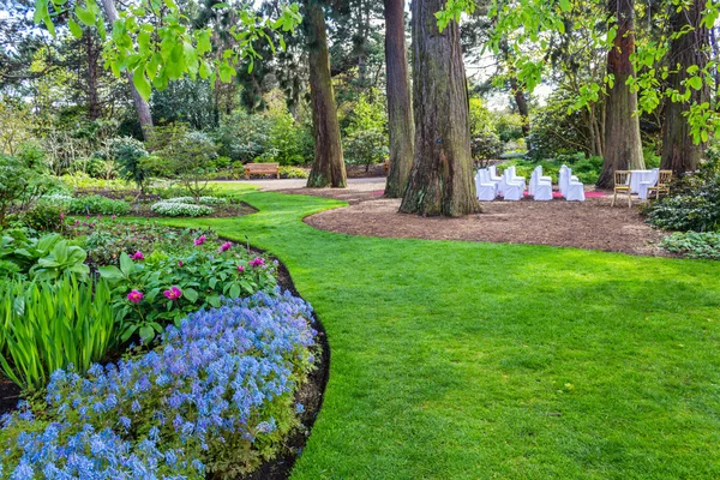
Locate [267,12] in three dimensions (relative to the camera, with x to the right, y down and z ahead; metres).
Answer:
(-2.74, -6.70, 13.43)

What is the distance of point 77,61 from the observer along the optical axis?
79.8ft

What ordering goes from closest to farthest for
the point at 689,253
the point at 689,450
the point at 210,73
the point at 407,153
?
1. the point at 210,73
2. the point at 689,450
3. the point at 689,253
4. the point at 407,153

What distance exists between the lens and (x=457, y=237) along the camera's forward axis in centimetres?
702

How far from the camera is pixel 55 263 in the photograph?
11.0 ft

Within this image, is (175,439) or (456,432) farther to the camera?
(456,432)

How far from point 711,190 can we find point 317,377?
7.36m

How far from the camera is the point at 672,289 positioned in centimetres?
436

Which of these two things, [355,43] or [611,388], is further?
[355,43]

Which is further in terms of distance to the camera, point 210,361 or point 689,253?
point 689,253

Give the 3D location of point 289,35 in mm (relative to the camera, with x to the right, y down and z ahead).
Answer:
(-2184, -6364, 14172)

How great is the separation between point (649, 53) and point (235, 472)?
3.12 m

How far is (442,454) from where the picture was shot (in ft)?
7.25

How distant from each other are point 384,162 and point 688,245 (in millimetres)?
18393

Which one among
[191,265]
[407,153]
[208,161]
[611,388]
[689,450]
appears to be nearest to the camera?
[689,450]

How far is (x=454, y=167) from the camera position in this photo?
844 cm

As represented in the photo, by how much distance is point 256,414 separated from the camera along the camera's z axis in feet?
7.08

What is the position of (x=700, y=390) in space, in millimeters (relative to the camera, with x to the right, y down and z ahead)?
(1995, 883, 2672)

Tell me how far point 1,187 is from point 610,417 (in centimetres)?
644

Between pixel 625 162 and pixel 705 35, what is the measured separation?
10.4 m

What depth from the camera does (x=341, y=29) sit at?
973 inches

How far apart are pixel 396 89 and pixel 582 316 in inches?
390

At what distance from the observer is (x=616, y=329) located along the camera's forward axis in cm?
355
